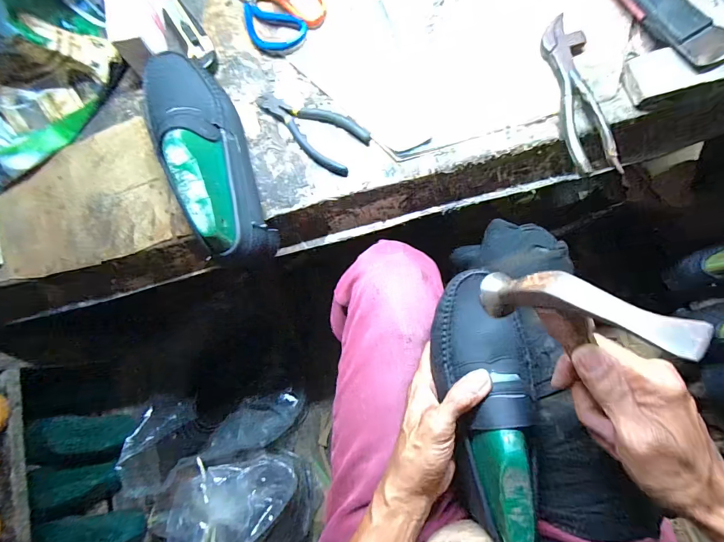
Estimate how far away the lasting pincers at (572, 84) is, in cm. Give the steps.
Edge pixels: (550, 23), (592, 172)
Actual span across the view ≈ 16.6 cm
Span in pixels = √((592 - 550)² + (172 - 23)²) = 155 px
Focal length ≈ 360 px
Depth = focal length · actual span / span in pixels = 360 · 16.6 / 155 = 38.6 cm
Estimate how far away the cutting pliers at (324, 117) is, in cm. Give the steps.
Edge pixels: (258, 105), (347, 169)
Actual span across the view ≈ 13.2 cm
Span in pixels = √((347 - 258)² + (169 - 105)²) = 110 px
Depth = focal length · actual span / span in pixels = 360 · 13.2 / 110 = 43.2 cm
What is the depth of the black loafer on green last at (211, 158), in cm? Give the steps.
Edge pixels: (171, 51), (242, 264)
Actual span across the view ≈ 24.4 cm
Span in pixels = √((242 - 171)² + (264 - 51)²) = 225 px
Depth = focal length · actual span / span in pixels = 360 · 24.4 / 225 = 39.0 cm
